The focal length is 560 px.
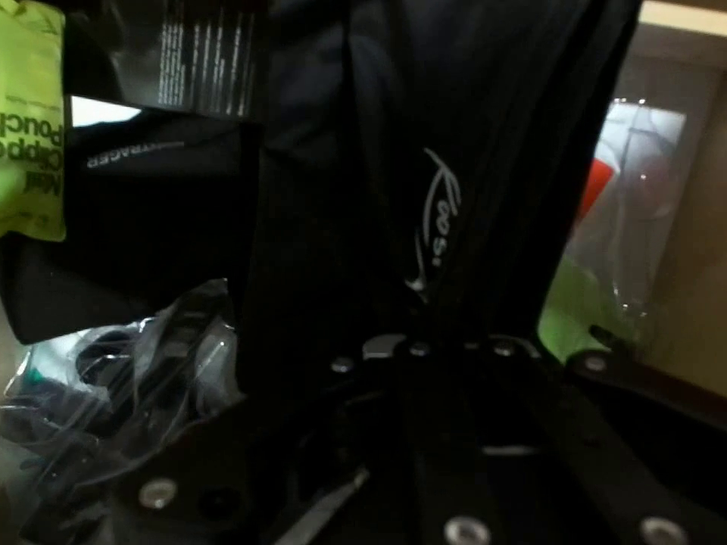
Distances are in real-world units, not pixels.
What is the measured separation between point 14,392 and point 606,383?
252 mm

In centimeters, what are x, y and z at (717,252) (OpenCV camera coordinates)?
(14.8, -0.8, 24.3)

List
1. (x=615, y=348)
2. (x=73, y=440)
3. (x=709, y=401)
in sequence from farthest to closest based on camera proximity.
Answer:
(x=615, y=348), (x=73, y=440), (x=709, y=401)

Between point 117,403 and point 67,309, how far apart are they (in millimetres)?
52

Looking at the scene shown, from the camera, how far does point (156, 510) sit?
80 millimetres

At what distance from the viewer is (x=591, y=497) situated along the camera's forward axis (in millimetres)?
80

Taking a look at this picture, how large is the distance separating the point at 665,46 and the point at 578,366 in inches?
6.17

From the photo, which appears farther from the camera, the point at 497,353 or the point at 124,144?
the point at 124,144

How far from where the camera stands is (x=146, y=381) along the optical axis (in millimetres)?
264

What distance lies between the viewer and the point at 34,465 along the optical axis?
0.255 meters

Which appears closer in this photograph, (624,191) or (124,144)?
(124,144)

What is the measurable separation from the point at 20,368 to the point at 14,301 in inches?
1.63

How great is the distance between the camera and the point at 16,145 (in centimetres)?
19.9

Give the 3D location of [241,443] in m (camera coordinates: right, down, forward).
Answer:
(-0.021, 0.029, 0.094)

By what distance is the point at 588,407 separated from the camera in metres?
0.102

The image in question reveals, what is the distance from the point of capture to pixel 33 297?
0.235 meters

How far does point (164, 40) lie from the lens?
0.227 m
